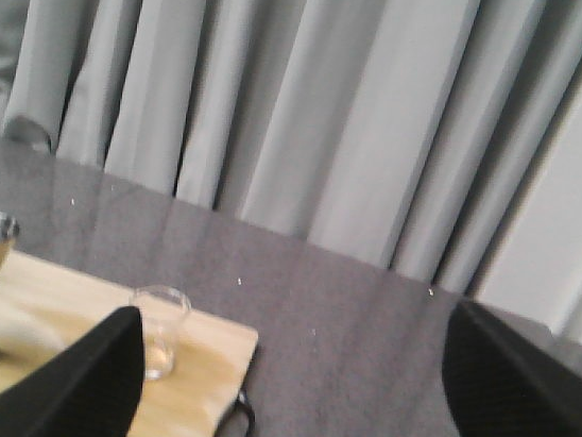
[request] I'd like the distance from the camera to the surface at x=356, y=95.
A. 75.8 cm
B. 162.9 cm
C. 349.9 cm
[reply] A
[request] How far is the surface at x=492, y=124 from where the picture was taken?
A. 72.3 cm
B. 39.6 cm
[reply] A
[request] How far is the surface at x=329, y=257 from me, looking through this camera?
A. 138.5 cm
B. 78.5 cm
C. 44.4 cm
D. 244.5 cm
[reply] B
